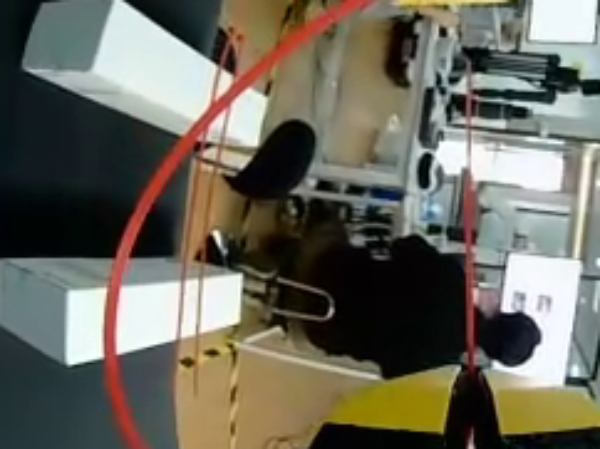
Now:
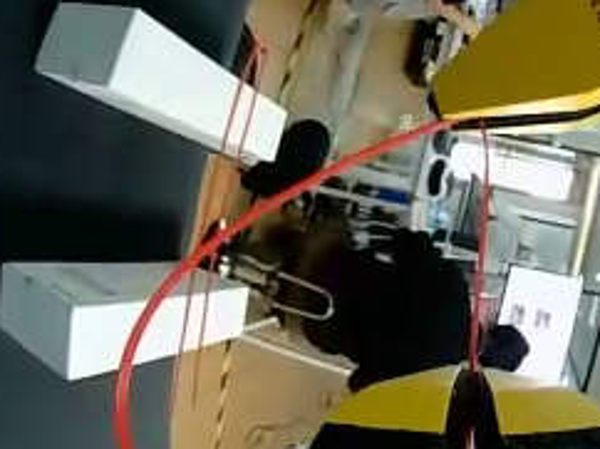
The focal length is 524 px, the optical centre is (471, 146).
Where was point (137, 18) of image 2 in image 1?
[116, 6]
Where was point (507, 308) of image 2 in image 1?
[508, 296]
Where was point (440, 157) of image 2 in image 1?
[427, 150]
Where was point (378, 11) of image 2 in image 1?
[354, 13]
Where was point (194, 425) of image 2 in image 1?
[205, 435]
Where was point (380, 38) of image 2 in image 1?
[359, 41]
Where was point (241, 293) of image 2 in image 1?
[235, 284]
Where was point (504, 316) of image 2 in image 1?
[506, 303]
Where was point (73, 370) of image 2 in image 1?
[71, 355]
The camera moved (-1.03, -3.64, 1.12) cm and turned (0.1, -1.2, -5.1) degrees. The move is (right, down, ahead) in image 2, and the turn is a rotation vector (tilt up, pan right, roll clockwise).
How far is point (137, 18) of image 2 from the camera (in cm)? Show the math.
Same point in image 1: (116, 6)
Lens distortion: too large to triangulate
Depth ≈ 31.4 cm
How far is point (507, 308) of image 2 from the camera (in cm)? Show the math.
Same point in image 1: (508, 296)
Lens distortion: too large to triangulate
Depth ≈ 228.3 cm
